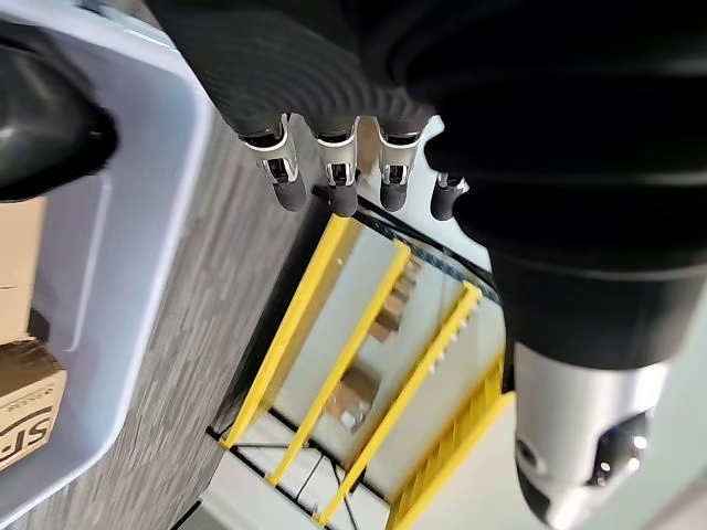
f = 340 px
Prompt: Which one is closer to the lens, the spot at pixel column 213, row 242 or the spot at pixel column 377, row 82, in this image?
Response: The spot at pixel column 377, row 82

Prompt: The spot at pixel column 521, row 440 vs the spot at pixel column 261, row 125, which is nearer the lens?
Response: The spot at pixel column 521, row 440

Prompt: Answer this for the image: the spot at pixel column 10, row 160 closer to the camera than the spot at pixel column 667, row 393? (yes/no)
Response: Yes

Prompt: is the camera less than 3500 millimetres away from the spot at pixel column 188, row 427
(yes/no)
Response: Yes

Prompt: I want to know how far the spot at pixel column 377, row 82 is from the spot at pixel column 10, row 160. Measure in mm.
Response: ~286 millimetres

